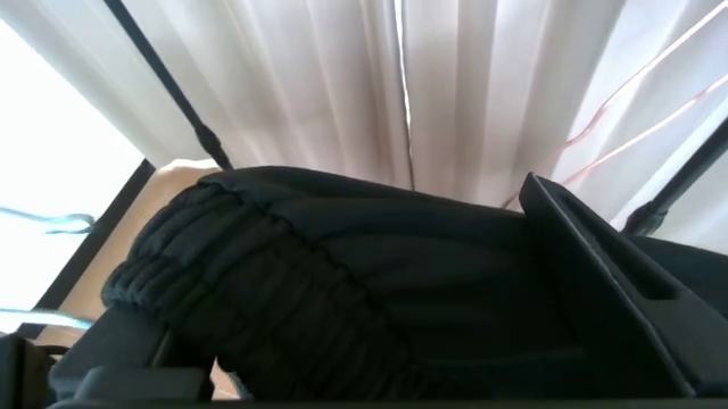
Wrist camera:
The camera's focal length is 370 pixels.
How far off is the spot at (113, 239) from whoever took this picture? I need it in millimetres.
1620 millimetres
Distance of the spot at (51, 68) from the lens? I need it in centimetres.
128.3 centimetres
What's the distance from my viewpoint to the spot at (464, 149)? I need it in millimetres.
1052 millimetres
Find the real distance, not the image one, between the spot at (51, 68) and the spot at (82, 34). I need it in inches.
10.1 inches
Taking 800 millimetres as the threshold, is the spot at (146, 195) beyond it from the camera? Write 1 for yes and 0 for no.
1
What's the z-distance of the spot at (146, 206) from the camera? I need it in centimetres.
171.4 centimetres
